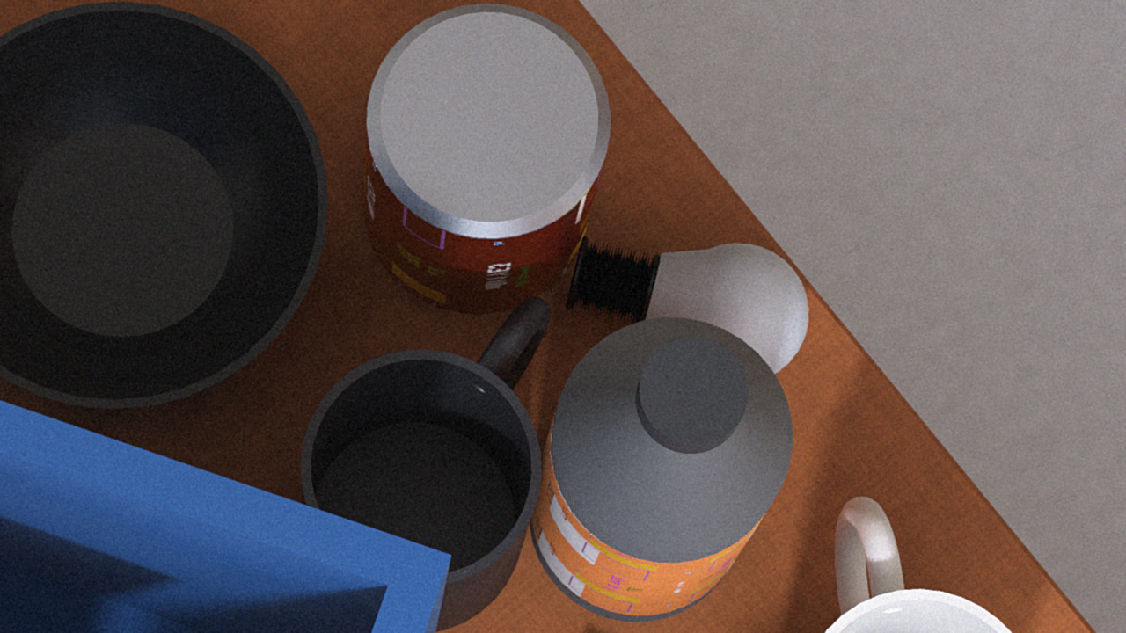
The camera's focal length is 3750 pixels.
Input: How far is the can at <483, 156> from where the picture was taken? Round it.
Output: Roughly 1.1 m from the viewpoint.
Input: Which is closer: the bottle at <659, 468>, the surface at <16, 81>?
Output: I'd say the bottle at <659, 468>.
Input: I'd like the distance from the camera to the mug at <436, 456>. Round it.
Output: Its depth is about 1.2 m.
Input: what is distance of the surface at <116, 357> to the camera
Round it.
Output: The camera is 1.2 m from the surface at <116, 357>.
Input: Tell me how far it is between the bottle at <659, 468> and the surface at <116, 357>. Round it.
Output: ~0.2 m
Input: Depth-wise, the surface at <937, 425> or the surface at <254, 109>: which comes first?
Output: That's the surface at <254, 109>.
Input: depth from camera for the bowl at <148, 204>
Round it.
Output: It's 1.2 m away.
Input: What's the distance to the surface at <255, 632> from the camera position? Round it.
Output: The depth is 1.2 m.
